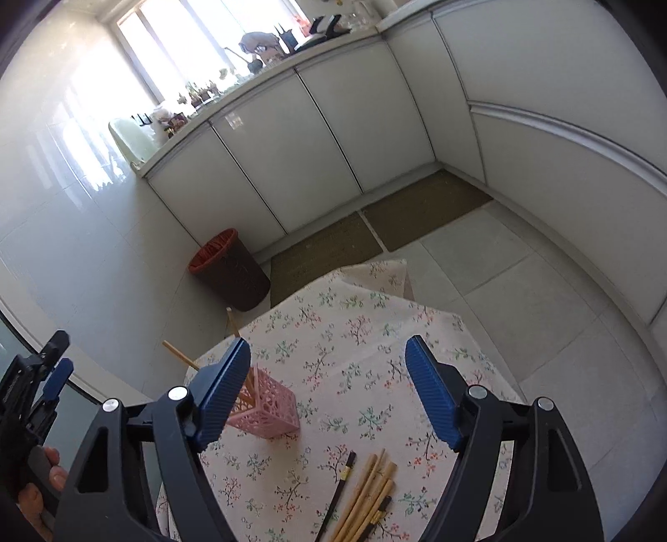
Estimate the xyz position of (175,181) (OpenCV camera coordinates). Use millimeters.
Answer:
(-673, -411, 931)

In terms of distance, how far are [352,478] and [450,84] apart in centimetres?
99.2

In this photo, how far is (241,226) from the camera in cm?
112.9

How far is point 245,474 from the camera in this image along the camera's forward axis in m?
0.302

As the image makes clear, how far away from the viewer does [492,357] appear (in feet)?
1.596

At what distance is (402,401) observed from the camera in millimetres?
296

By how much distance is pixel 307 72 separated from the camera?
76.2 centimetres

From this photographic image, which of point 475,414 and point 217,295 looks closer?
point 475,414

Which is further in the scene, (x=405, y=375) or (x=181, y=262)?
(x=181, y=262)

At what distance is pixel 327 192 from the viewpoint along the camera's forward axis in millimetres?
1104

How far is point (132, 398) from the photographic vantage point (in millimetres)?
396

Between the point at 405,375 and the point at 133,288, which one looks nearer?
the point at 405,375

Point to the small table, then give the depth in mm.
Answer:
(375, 334), 398 mm

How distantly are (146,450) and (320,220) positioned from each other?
1.120m

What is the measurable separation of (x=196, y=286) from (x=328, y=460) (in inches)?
36.81

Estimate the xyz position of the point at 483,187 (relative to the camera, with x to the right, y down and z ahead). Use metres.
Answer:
(0.622, -0.353, 0.856)

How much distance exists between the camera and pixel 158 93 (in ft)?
3.542

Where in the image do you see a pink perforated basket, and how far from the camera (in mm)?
(267,407), 296 mm

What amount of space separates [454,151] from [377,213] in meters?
0.447
